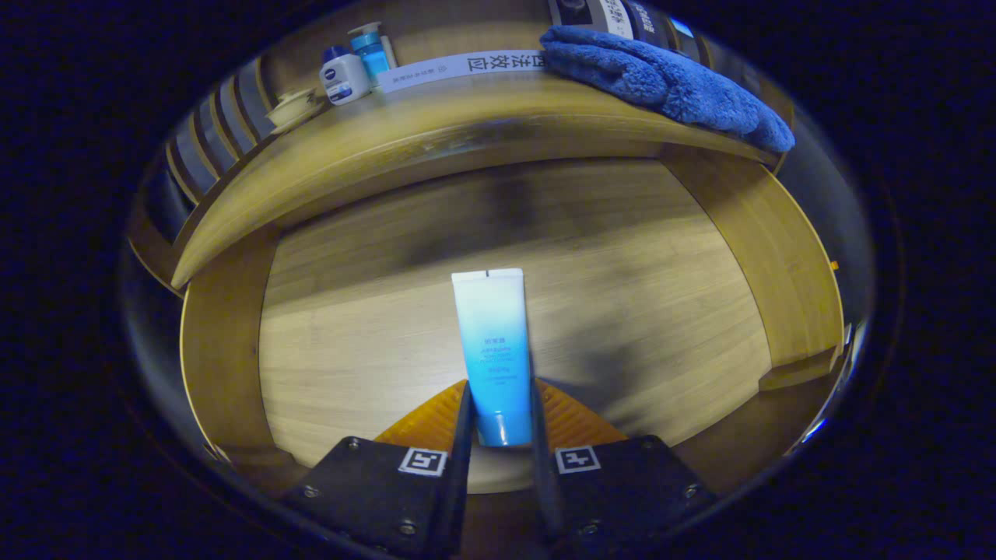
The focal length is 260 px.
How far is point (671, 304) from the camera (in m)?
0.16
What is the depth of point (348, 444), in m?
0.06
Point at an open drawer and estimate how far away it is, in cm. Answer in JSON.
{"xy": [622, 257], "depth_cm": 17.7}
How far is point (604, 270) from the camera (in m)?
0.17
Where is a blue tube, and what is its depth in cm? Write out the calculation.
Pixel: (492, 342)
Endpoints: (464, 363), (531, 355)
Size in the image = √((531 − 464)² + (363 − 355)²) = 67 px
True size ≈ 3.6 cm
Distance from the camera = focal length × true size / size in the image = 260 × 3.6 / 67 = 14.0 cm
